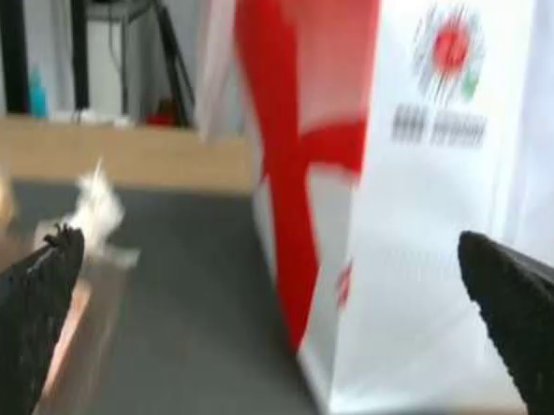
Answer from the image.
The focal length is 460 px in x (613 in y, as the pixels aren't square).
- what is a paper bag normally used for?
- it's normally used for holding and carrying things like food or shopping.
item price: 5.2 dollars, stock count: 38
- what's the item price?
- the item price is 5.2 dollars.
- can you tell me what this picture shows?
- a blurry close-up of a tall white and red paper bag or package standing on a dark surface, with clear plastic wrapping to the left and black gripper fingers at both edges.
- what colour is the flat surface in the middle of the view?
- it's dark grey.
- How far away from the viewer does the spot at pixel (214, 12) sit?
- 12.3 inches
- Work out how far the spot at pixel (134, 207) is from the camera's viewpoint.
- 21.9 inches
